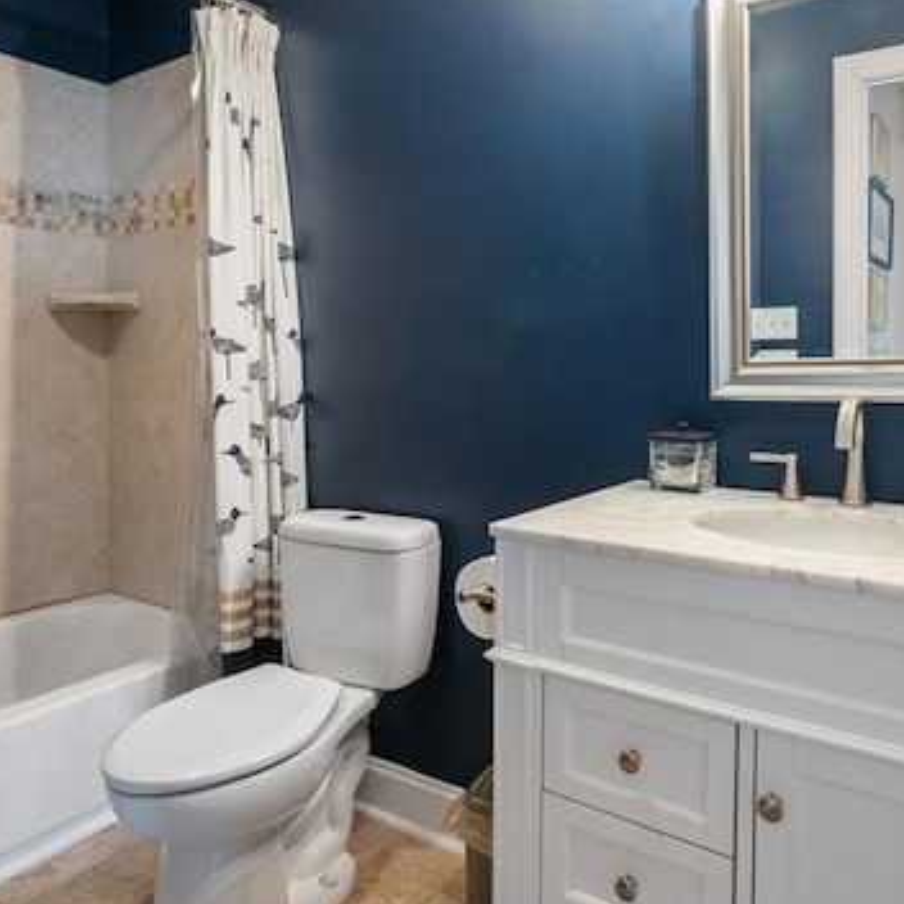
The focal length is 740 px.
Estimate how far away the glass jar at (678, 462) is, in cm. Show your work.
Opposite edges: (683, 423), (683, 492)
True size ≈ 13.4 cm
Apparent size = 492 - 423 = 69 px
Depth = focal length · true size / apparent size = 740 · 13.4 / 69 = 143.7 cm
